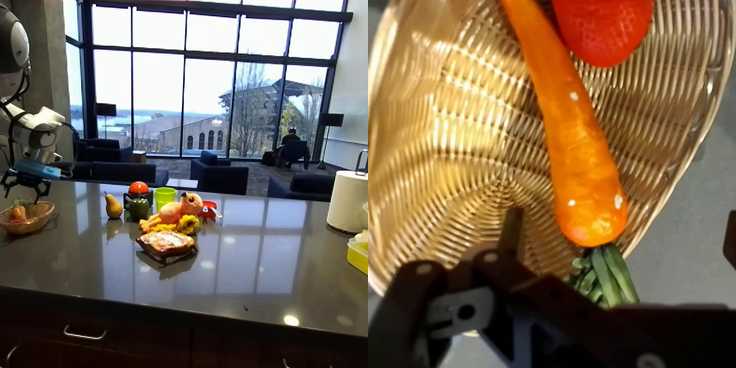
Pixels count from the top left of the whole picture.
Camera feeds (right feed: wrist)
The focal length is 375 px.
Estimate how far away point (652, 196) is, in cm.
21.4
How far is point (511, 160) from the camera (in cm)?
22.0
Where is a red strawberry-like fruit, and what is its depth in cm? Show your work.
Pixel: (603, 31)
Edges: (560, 34), (646, 34)
Size in the image = 646 − 560 = 86 px
Actual size ≈ 4.0 cm
Distance from the camera = focal length × actual size ÷ size in the image = 375 × 4.0 ÷ 86 = 17.4 cm
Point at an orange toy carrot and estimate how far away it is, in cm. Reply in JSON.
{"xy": [579, 169], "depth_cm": 18.8}
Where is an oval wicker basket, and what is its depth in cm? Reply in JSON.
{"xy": [460, 169], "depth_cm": 21.2}
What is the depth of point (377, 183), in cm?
15.6
